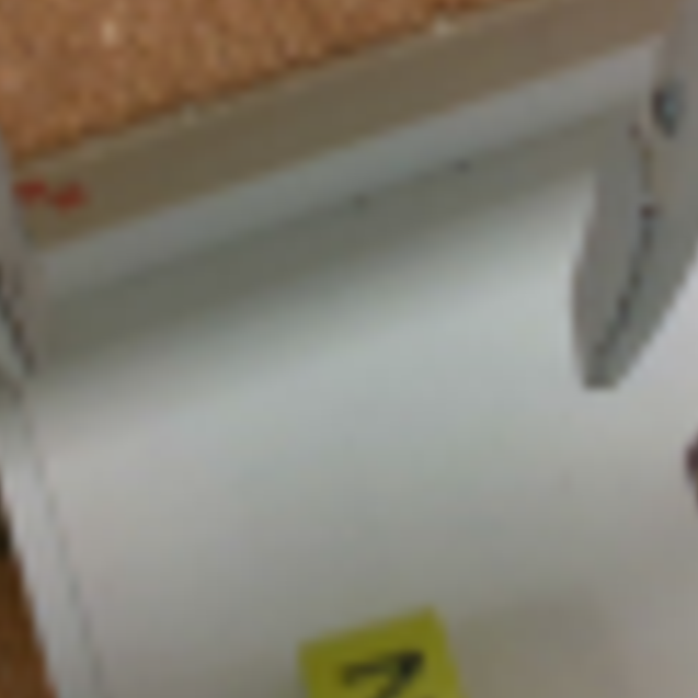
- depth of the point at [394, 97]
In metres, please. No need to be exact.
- About 0.29 m.
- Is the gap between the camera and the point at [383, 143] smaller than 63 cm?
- Yes.
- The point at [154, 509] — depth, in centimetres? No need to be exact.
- About 34 cm.
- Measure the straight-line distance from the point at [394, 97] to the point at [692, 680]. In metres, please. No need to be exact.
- About 0.17 m.
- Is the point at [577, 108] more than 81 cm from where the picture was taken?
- No.
